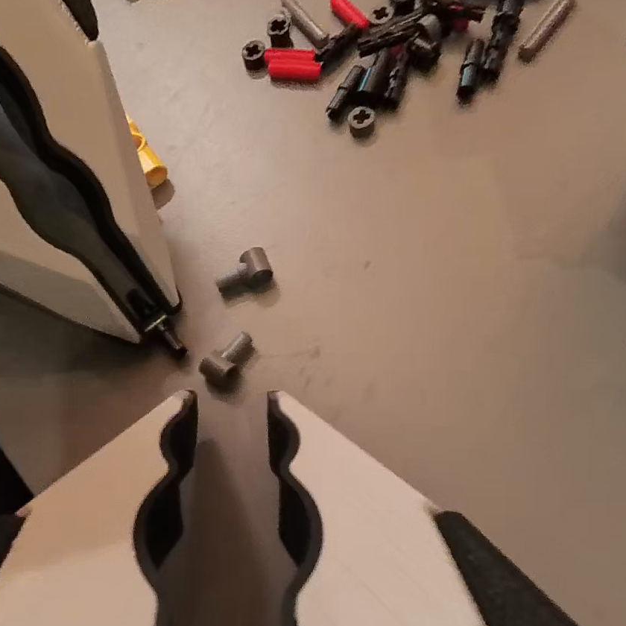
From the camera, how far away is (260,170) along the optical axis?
194 mm

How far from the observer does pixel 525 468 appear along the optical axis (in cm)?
14.4

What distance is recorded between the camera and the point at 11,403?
166mm

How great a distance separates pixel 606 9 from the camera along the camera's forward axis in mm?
204

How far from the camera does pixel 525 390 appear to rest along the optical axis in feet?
0.503

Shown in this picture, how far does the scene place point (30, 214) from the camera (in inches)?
7.76

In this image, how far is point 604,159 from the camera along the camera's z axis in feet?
0.595

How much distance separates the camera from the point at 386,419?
6.02 inches
